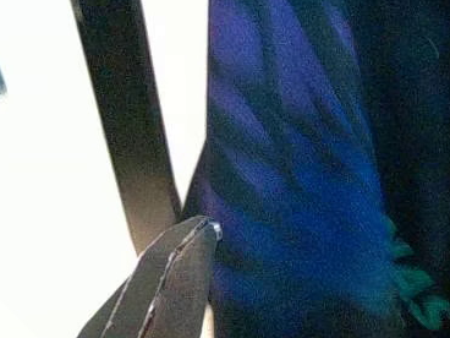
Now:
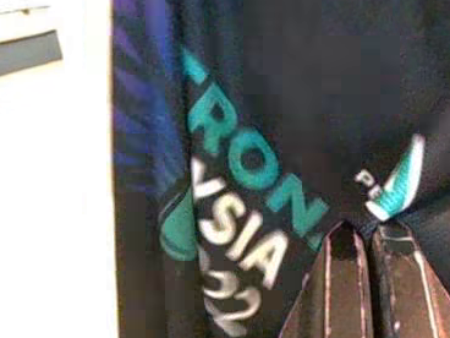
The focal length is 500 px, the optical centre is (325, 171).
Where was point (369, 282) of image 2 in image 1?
on the gripper
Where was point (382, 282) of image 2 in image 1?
on the gripper
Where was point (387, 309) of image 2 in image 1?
on the gripper
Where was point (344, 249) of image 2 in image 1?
on the gripper
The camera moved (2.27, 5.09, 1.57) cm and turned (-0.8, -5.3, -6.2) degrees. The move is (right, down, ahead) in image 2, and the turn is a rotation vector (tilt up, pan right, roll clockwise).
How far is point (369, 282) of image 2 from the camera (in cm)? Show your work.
Match in image 1: it moves with the camera, so can't triangulate
Depth ~ 8.3 cm
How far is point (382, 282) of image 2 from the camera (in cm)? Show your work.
Match in image 1: it moves with the camera, so can't triangulate
Depth ~ 7.6 cm
